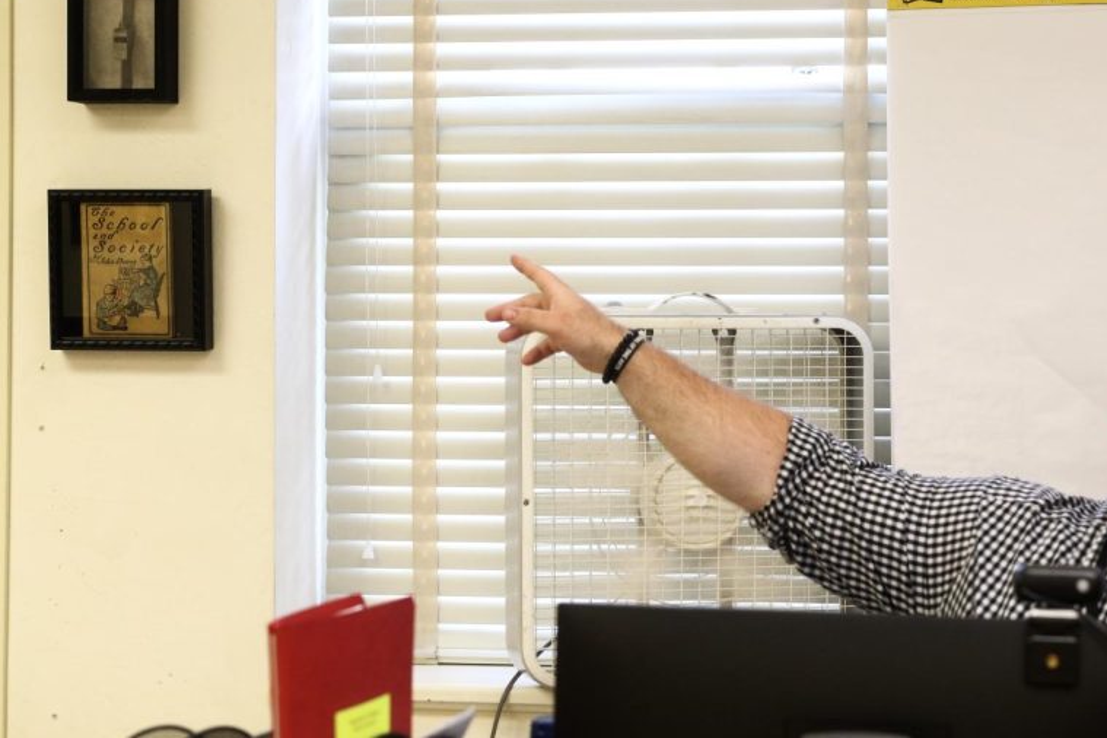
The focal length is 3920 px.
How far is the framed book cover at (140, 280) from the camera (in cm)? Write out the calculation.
Edge pixels: (49, 269), (213, 269)
Actual size ≈ 22.5 cm
Size in pixels = 213 − 49 = 164 px
Depth = focal length × actual size ÷ size in pixels = 3920 × 22.5 ÷ 164 = 537.8 cm
